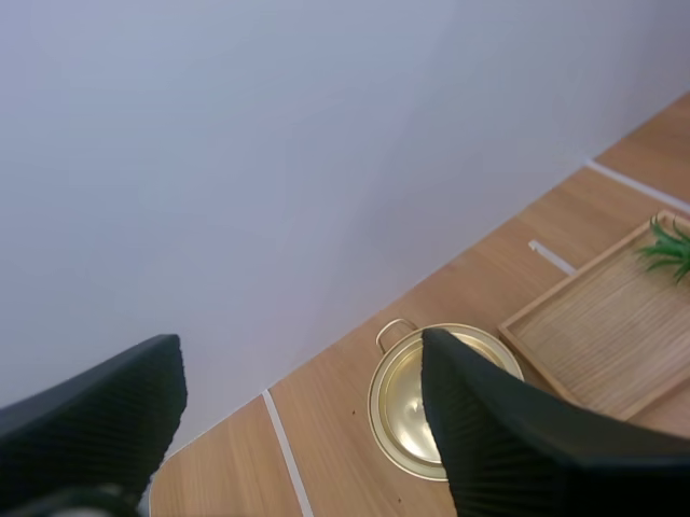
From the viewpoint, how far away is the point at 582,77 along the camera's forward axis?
54.6cm

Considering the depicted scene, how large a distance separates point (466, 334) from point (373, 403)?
130mm

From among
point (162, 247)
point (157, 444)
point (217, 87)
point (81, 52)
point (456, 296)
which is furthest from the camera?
point (456, 296)

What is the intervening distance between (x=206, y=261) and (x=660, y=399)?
0.483 metres

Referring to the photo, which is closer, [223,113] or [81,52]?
[81,52]

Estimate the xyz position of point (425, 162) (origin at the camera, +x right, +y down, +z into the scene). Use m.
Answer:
(0.089, -0.117, 0.514)

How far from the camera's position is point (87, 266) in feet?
1.330

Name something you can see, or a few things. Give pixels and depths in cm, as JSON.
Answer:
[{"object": "pot", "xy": [410, 414], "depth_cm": 44.8}]

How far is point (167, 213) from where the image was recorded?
41.1 cm

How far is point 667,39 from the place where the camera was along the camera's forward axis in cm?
57.6

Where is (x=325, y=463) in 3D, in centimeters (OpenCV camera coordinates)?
(-3.5, 26.0, 52.4)

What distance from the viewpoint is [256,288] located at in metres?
0.512

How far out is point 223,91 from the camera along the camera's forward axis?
371 mm

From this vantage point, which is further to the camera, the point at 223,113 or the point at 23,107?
the point at 223,113

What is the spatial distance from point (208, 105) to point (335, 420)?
0.413 meters

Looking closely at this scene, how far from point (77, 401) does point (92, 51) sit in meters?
0.335

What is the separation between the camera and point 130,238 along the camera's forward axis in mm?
409

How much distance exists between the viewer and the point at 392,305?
2.083 feet
